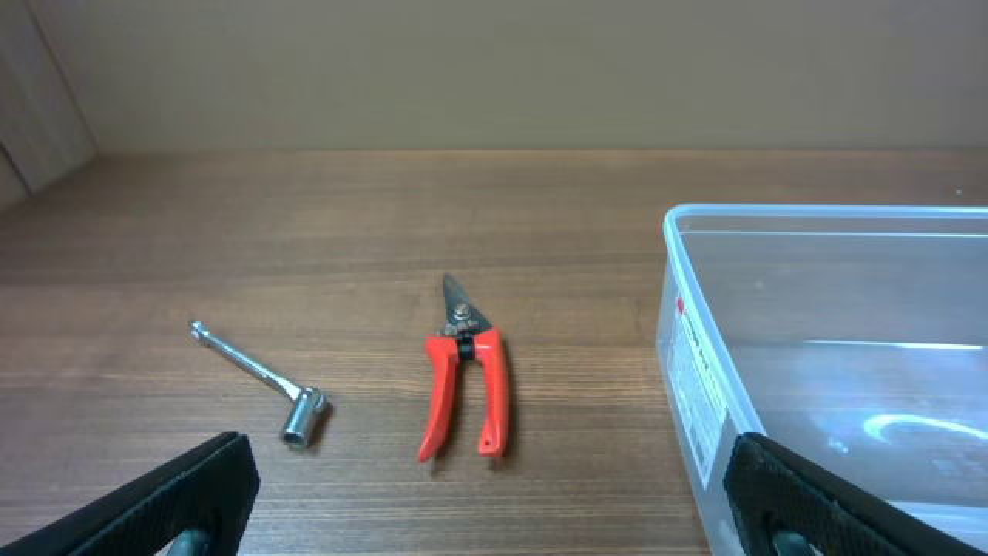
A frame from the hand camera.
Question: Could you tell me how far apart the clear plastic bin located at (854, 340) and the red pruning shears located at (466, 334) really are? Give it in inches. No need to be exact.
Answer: 10 in

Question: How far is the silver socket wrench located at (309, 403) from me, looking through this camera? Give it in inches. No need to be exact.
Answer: 12 in

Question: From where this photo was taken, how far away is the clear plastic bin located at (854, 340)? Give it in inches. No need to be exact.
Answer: 13 in

